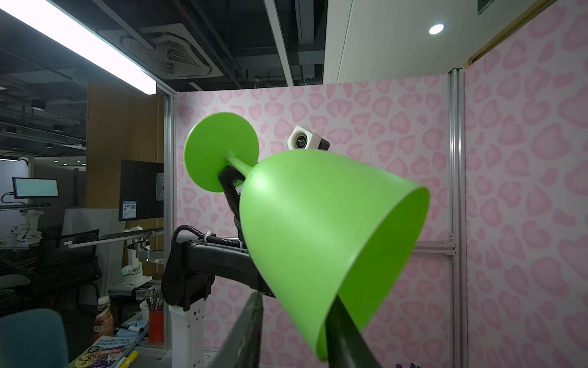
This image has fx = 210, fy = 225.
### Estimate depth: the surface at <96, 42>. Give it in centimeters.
50.3 centimeters

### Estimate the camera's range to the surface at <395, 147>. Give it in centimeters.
73.1 centimeters

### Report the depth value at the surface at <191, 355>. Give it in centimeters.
43.6 centimeters

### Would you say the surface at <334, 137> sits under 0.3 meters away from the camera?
no

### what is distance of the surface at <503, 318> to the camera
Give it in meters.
0.538 meters

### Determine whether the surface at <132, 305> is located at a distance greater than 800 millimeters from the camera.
yes

